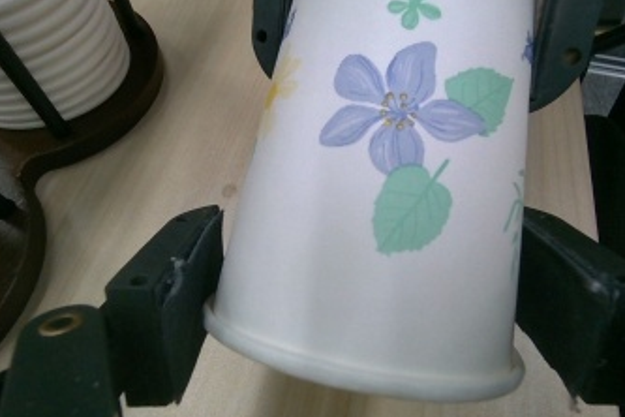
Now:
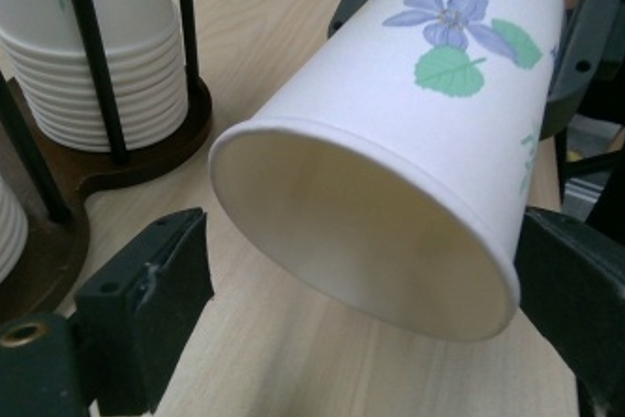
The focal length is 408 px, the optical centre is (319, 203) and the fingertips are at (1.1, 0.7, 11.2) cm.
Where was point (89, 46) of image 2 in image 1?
out of view
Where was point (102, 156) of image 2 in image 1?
[39, 132]
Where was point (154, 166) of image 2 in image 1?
[103, 133]
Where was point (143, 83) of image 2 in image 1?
[56, 36]
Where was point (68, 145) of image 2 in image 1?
out of view
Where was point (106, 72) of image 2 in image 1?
out of view
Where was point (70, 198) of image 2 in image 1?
[12, 188]
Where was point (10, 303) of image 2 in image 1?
out of view
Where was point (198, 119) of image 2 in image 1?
[143, 67]
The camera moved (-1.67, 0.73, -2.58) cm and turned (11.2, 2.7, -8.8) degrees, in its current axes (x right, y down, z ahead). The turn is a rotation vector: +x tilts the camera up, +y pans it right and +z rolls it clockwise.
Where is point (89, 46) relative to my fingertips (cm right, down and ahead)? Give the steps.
Match in image 1: out of view, so can't triangulate
Estimated depth ~ 14.5 cm
Right of the camera ~ -8.3 cm
Down from the camera ~ -5.7 cm
From the fingertips = (right, down, depth) - fingertips = (-8.3, -5.7, 14.5) - (1.1, 0.7, 11.2) = (-9.4, -6.4, 3.3) cm
Between the fingers? no
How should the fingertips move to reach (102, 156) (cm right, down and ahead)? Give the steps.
Match in image 1: (39, 132)
Lens distortion: small
With the camera's turn undone = (39, 132) rotated by (-11.2, -2.7, 8.8) degrees = (26, 168)
Parallax in x = 26 - 102 = -76 px
Pixels from centre = 26 - 319 = -293 px
Depth = (focal length * move right - pixels from centre * move ahead) / parallax = (408 * (-1.67) - (-293) * (-2.58)) / (-76) = (-681.36 - 755.94) / (-76) = -1437.3 / (-76) = 18.9 cm
Right of the camera = (x - centre x) * depth / focal length = (102 - 319) * 18.9 / 408 = -10.1 cm
Down from the camera = (y - centre y) * depth / focal length = (156 - 203) * 18.9 / 408 = -2.2 cm
From the fingertips = (right, down, depth) - fingertips = (-10.1, -2.2, 18.9) - (1.1, 0.7, 11.2) = (-11.2, -2.9, 7.7) cm
Between the fingers? no
